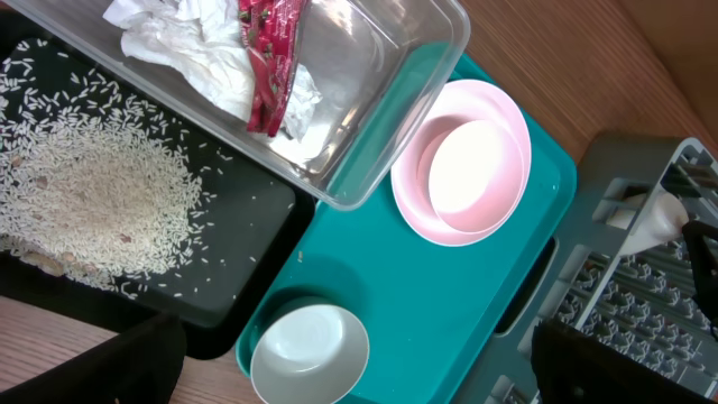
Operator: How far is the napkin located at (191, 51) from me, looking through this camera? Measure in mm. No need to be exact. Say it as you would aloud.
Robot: two hundred seventy-eight millimetres
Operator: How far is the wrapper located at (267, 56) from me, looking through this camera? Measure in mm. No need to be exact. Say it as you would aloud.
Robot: two hundred eighty-five millimetres
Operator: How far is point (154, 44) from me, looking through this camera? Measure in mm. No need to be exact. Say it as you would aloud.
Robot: two hundred sixty-eight millimetres
